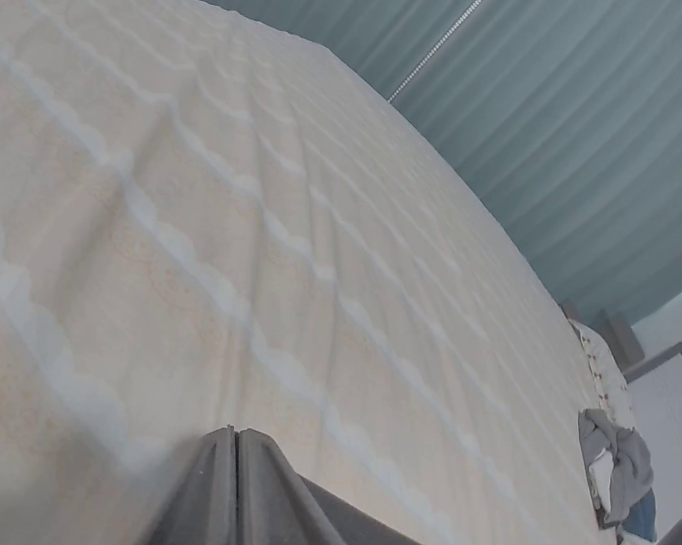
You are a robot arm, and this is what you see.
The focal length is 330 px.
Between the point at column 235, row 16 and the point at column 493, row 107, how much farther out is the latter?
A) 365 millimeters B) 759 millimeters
B

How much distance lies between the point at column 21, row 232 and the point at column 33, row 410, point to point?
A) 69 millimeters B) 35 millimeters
A

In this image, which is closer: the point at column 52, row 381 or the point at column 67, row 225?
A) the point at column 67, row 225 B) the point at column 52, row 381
B

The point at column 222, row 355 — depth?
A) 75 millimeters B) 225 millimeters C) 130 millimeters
C

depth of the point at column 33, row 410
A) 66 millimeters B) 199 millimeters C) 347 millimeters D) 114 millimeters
A

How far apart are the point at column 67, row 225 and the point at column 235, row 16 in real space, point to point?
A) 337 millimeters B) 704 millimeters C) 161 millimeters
B

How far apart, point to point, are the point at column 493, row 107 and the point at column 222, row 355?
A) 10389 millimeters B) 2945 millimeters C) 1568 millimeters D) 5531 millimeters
C

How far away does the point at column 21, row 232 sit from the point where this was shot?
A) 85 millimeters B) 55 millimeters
A

